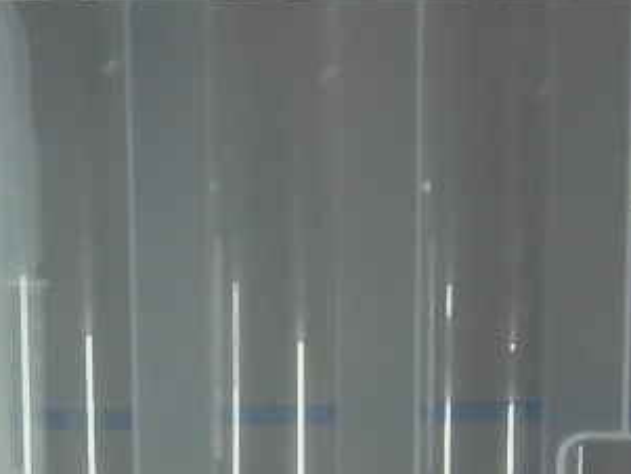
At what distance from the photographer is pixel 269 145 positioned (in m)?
0.475

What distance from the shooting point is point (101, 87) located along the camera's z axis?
466 millimetres

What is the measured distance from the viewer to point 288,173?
0.476 meters

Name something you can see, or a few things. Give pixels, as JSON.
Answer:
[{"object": "lid", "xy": [290, 351]}]

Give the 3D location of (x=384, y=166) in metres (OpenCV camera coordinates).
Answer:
(0.033, -0.034, 0.480)

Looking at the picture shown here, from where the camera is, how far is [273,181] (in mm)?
475

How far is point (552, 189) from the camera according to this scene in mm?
486

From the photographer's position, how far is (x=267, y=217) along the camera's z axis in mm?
475

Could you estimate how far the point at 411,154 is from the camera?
1.577ft

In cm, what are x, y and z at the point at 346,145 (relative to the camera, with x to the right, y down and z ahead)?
(1.5, -4.4, 47.8)

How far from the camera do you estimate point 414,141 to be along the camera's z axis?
18.93 inches
